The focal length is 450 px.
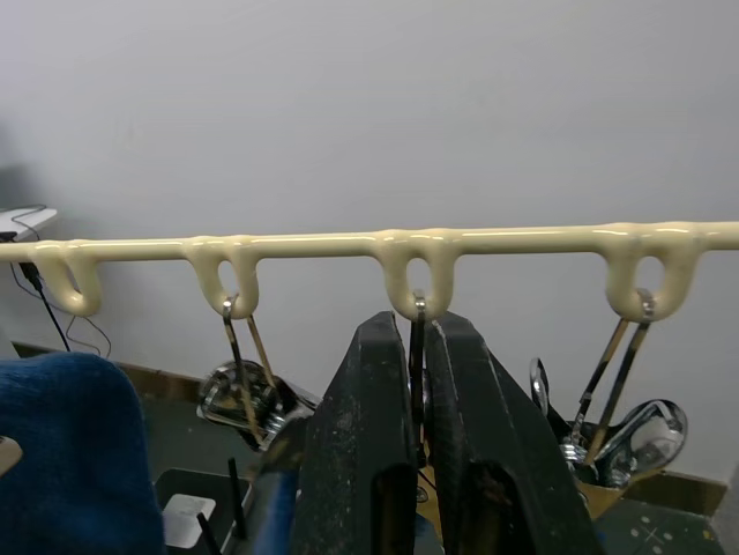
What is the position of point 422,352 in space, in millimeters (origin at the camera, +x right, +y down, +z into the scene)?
(10, 15, 91)

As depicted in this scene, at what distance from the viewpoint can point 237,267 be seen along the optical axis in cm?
10.8

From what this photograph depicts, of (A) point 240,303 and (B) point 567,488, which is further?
(A) point 240,303

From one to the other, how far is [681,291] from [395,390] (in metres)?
0.073

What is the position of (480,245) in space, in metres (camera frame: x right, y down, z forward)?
(0.025, -0.007, 0.101)

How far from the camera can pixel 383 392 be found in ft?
0.227

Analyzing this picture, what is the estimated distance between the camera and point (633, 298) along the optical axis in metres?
0.102

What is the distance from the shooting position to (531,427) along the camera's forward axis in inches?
2.57

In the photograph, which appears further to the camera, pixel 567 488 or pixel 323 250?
pixel 323 250

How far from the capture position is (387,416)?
0.065 m

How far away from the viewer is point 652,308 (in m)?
0.102

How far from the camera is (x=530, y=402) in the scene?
69 millimetres

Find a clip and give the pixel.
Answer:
[417,359]

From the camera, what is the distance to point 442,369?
0.251 feet

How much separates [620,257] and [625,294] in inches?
0.40

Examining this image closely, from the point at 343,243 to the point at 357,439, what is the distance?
5.2cm

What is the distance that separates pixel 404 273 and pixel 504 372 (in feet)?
0.110
